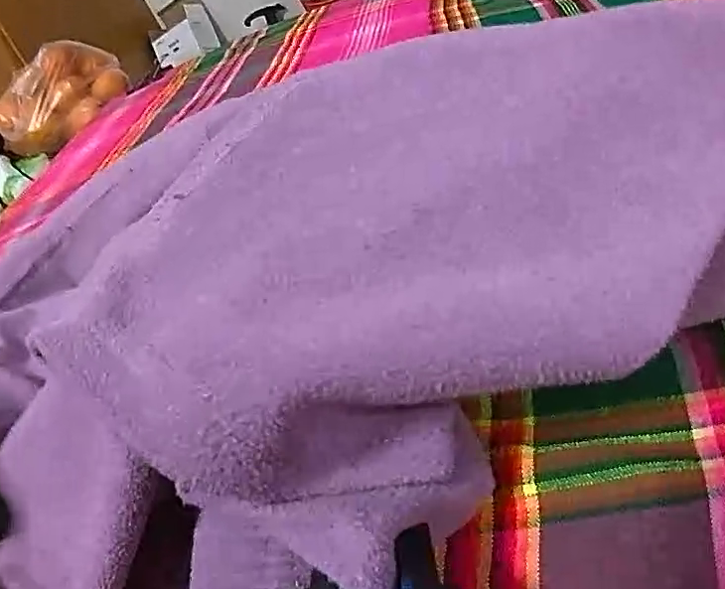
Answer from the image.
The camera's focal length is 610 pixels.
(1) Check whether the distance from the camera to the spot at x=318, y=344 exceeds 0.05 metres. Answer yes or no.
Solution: Yes
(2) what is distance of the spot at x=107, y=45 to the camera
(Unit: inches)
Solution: Approx. 58.4 inches
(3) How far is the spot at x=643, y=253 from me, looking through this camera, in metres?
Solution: Approx. 0.104 metres
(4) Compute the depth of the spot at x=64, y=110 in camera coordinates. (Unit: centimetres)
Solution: Approx. 105.5 centimetres
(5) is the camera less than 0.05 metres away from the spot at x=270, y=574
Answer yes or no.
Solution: No
